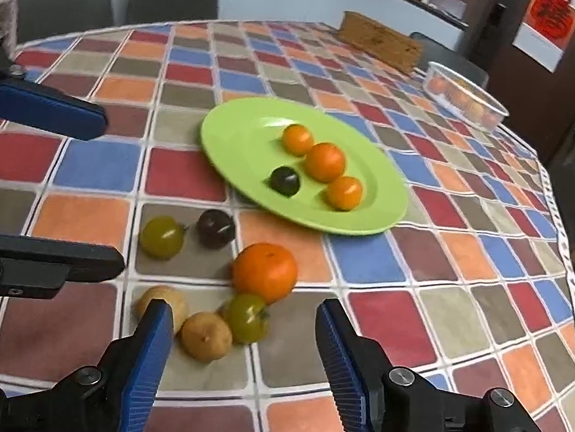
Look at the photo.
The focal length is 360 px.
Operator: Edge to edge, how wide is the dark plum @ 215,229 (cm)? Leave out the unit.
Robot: 2.8
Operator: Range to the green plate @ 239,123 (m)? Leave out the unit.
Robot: 0.369
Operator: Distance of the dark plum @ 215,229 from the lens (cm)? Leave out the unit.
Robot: 23.9
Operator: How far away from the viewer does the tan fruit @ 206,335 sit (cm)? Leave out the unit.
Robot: 17.6
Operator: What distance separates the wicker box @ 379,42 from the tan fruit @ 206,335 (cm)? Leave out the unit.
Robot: 99.7
